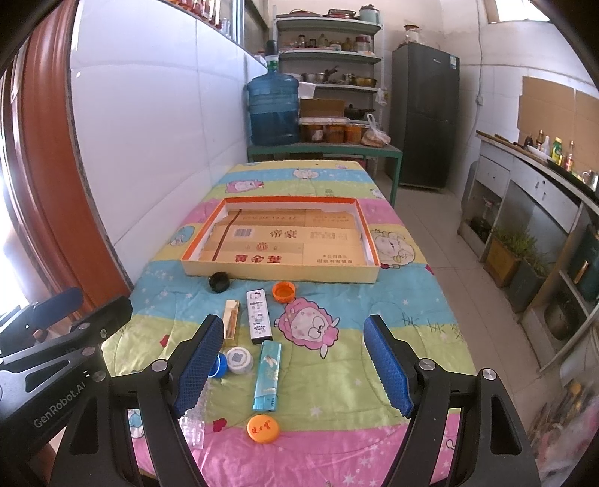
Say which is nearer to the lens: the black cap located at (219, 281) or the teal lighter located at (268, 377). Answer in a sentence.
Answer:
Of the black cap located at (219, 281) and the teal lighter located at (268, 377), the shallower in depth is the teal lighter.
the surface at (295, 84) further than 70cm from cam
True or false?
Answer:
true
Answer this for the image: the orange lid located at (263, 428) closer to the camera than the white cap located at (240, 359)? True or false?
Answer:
true
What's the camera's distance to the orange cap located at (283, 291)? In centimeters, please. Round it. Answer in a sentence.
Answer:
The distance from the camera to the orange cap located at (283, 291) is 31cm.
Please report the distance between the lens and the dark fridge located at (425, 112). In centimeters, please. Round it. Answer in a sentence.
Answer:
The camera is separated from the dark fridge located at (425, 112) by 153cm.
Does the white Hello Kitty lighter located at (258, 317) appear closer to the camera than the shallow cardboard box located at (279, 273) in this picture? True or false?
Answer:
true
